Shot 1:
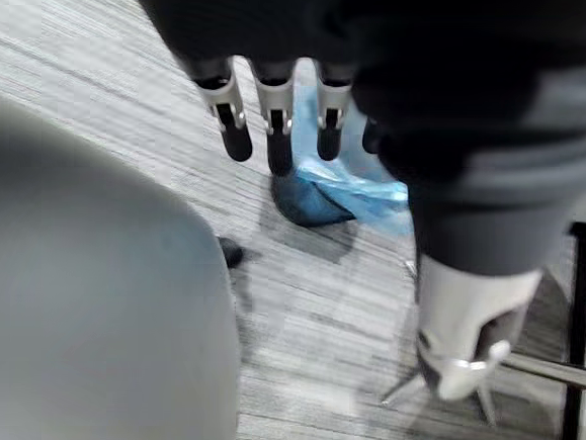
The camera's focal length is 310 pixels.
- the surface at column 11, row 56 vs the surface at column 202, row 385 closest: the surface at column 202, row 385
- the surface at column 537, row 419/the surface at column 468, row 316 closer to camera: the surface at column 468, row 316
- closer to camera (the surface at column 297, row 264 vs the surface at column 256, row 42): the surface at column 256, row 42
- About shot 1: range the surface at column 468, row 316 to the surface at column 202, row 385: 4.3 inches
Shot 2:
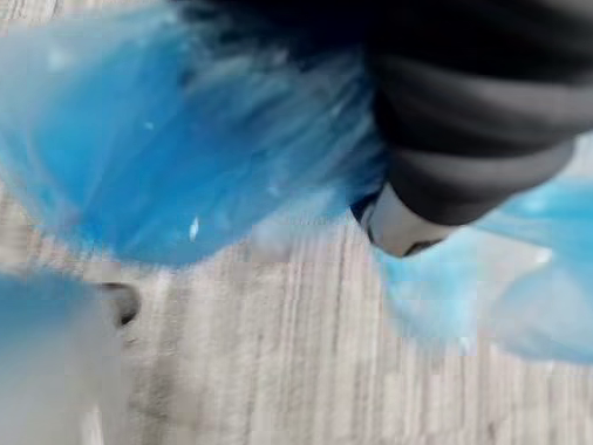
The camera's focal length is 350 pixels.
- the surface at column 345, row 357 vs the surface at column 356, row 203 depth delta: 19.8 inches
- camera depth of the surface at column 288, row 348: 23.0 inches
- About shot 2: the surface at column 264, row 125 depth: 3.4 inches
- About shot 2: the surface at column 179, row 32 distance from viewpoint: 3.0 inches
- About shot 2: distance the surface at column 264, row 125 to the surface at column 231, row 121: 0.3 inches
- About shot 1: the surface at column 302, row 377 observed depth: 23.2 inches
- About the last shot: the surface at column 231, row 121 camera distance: 3.5 inches
